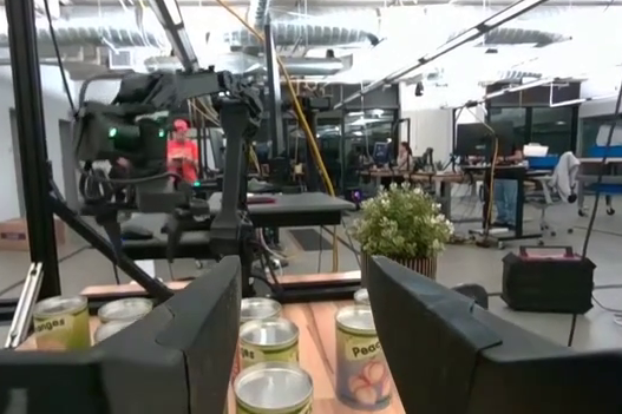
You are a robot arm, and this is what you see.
The silver-lidded can at <125, 309>: offset from the fingertips, in the hand frame? Report lengths in inches.
Your fingertips get to the silver-lidded can at <125, 309> if you move the hand 7.8 in to the left, 9.3 in down and 12.1 in forward.
